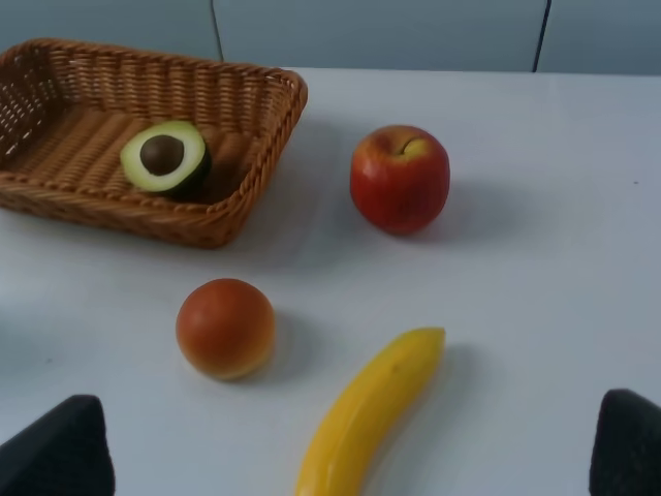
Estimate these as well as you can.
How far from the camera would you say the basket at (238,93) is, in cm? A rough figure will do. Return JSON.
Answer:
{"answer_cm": 58}
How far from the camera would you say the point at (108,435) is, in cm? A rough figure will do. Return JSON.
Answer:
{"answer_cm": 10}
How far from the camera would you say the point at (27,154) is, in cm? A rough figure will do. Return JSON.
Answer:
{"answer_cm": 59}
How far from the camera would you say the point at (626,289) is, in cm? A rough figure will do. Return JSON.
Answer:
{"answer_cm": 47}
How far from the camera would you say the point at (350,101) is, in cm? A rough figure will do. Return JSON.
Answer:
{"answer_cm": 64}
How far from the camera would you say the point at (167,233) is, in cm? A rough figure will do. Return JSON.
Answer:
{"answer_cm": 49}
